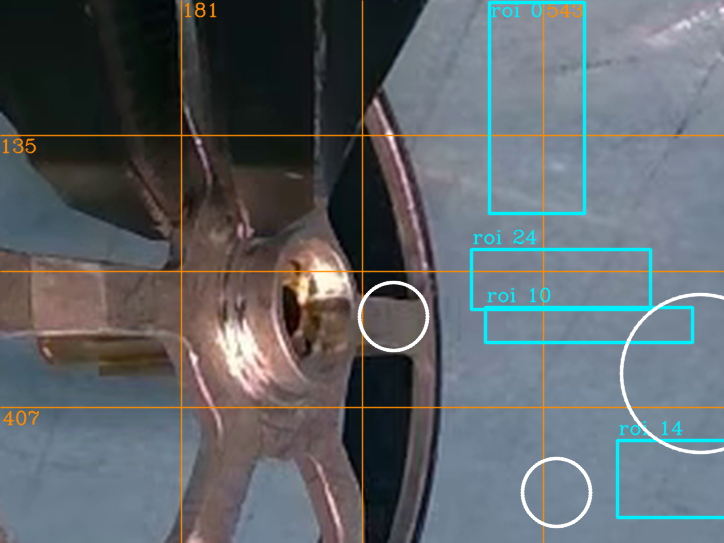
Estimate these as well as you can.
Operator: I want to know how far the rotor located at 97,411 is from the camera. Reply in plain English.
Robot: The depth is 169 mm.
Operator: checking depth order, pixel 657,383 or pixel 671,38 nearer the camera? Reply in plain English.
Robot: It looks like pixel 671,38 is nearer.
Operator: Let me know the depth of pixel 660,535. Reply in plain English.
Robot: Estimated at 215 mm.
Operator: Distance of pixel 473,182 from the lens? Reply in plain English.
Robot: 166 mm from the camera.
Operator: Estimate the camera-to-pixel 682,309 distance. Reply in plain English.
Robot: Somewhere near 189 mm.
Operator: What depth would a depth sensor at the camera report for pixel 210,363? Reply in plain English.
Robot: Its depth is about 106 mm.
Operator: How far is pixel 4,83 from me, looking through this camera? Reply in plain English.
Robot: I'd estimate 74 mm.
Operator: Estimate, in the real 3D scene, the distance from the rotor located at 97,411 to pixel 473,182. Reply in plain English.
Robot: The distance is about 66 mm.
